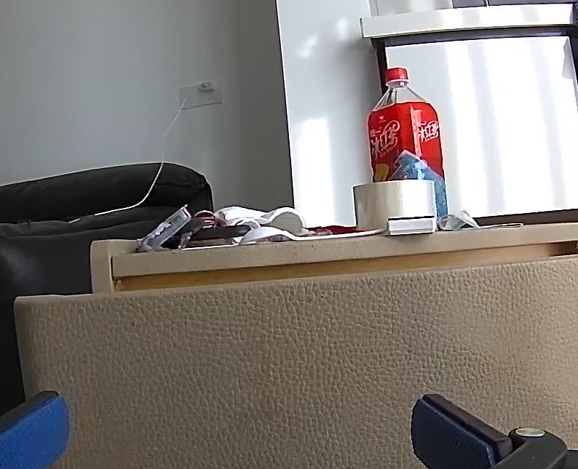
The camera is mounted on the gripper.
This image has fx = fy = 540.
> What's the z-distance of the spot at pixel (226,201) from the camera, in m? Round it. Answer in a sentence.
The spot at pixel (226,201) sits about 1.9 m away.
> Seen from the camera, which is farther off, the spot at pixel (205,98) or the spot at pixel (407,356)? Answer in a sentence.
The spot at pixel (205,98) is the farther one.
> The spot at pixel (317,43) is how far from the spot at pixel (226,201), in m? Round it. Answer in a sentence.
I'd say 0.8 m.
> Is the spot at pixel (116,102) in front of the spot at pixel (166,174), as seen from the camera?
No
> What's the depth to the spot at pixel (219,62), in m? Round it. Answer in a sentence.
The camera is 1.9 m from the spot at pixel (219,62).
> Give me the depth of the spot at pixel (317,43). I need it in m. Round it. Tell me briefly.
1.4 m.
